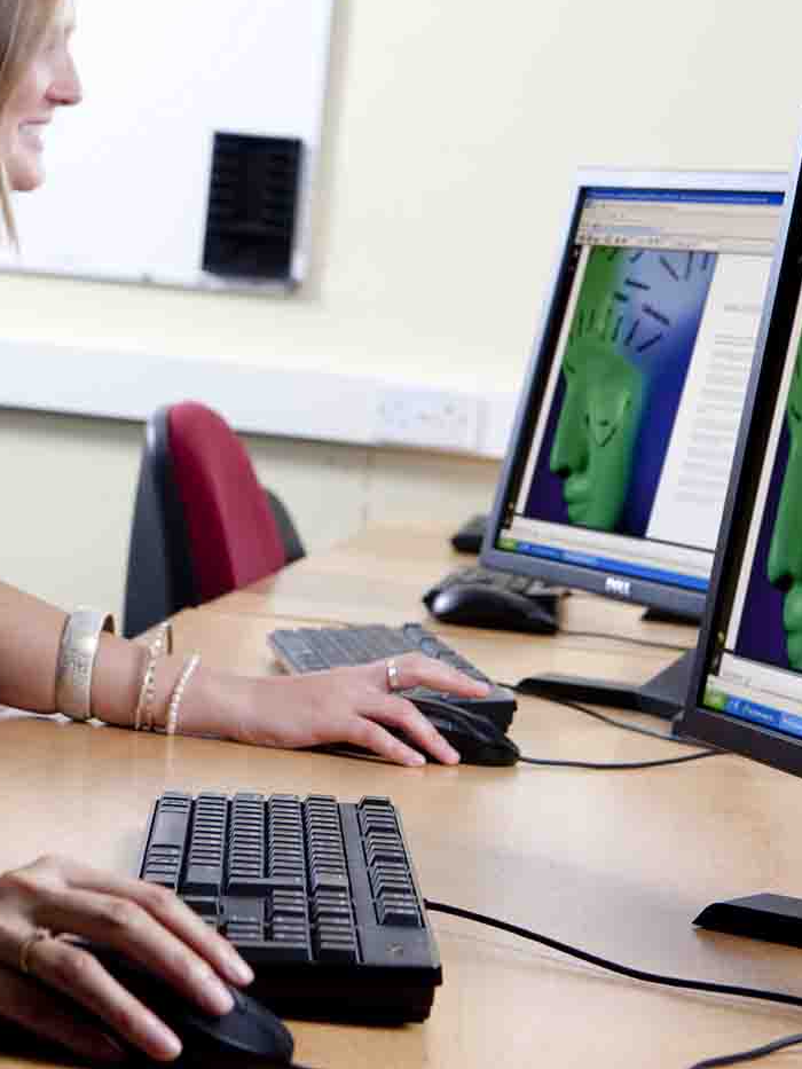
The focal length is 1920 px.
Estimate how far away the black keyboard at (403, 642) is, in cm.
187.9
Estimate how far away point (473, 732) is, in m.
1.505
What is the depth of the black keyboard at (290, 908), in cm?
97.9
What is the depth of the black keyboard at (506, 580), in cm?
241.4
